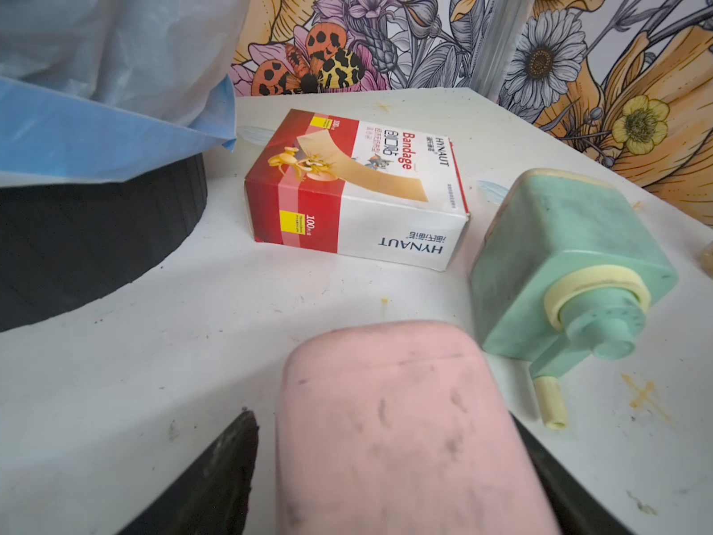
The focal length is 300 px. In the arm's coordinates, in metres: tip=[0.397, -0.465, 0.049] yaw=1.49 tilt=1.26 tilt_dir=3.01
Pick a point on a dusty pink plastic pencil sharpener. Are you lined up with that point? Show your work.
Dusty pink plastic pencil sharpener: at (399, 473)
Spot straight below the gripper: (377, 428)
Gap right in the picture ≈ -0.001 m
Gap up in the picture ≈ -0.019 m
Picture right, in the arm's axes = (cos(yaw), sin(yaw)) = (cos(1.49), sin(1.49)) = (0.081, 0.997)
Picture up, in the arm's axes = (-sin(yaw), cos(yaw)) = (-0.997, 0.081)
Move = gap right × picture right + gap up × picture up = -0.001 × (0.081, 0.997) + (-0.019) × (-0.997, 0.081) = (0.019, -0.003) m
New position = tip + move = (0.397, -0.465) + (0.019, -0.003) = (0.416, -0.468) m
Distance to move = √(0.019² + (-0.003)²) = 0.019 m
Lined up (within 0.02 m)? 0.019 < 0.02, so yes
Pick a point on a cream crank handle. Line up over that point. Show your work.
Cream crank handle: at (551, 404)
Spot straight below the gripper: (377, 428)
Gap right in the picture ≈ 0.085 m
Gap up in the picture ≈ 0.021 m
Picture right, in the arm's axes = (cos(yaw), sin(yaw)) = (cos(1.49), sin(1.49)) = (0.081, 0.997)
Picture up, in the arm's axes = (-sin(yaw), cos(yaw)) = (-0.997, 0.081)
Move = gap right × picture right + gap up × picture up = 0.085 × (0.081, 0.997) + 0.021 × (-0.997, 0.081) = (-0.014, 0.086) m
New position = tip + move = (0.397, -0.465) + (-0.014, 0.086) = (0.383, -0.379) m
Distance to move = √((-0.014)² + 0.086²) = 0.087 m
Lined up to begin with (within 0.02 m)? 0.087 ≥ 0.02, so no
